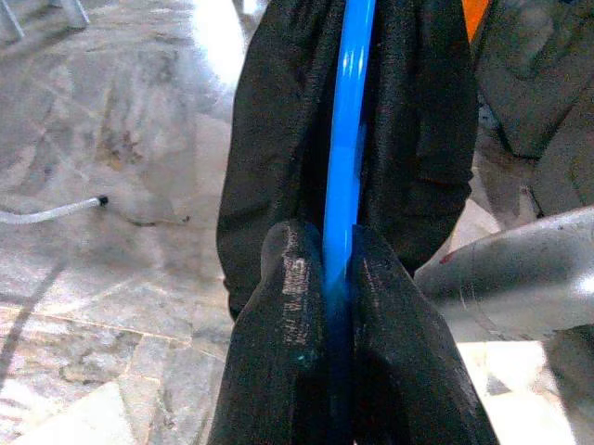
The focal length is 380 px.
[request] Depth to the spot at <122, 288>, please. Round it. Tell me briefly.
[reply] The camera is separated from the spot at <122, 288> by 87 centimeters.
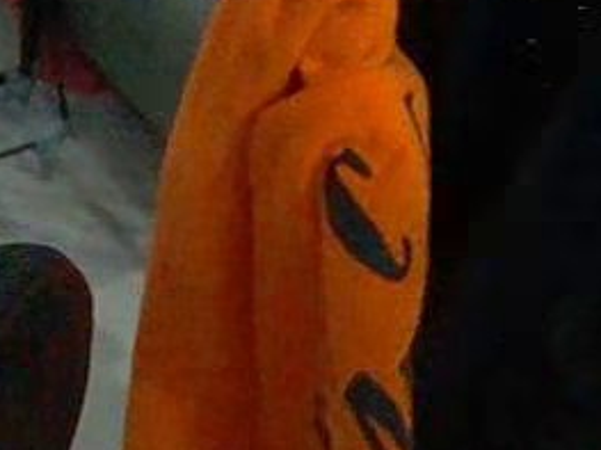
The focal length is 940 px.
[request] Depth to the spot at <282, 268>, please. Round it. Tell me briefly.
[reply] The camera is separated from the spot at <282, 268> by 18 centimeters.
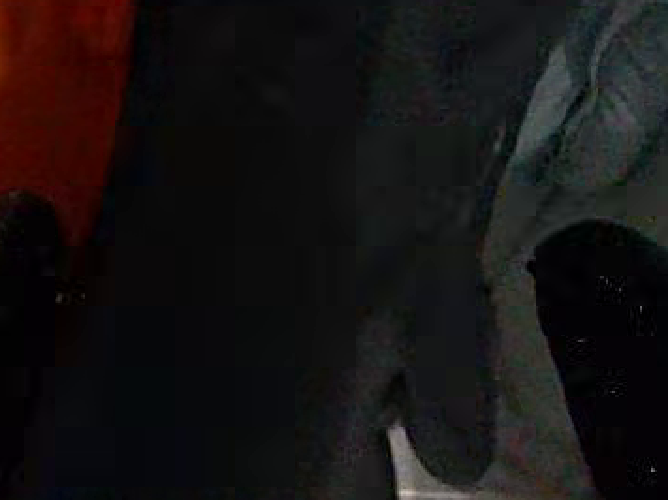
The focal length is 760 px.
[request] Depth to the spot at <61, 258>, please. Round it. Tell me briefly.
[reply] The camera is separated from the spot at <61, 258> by 12 centimeters.
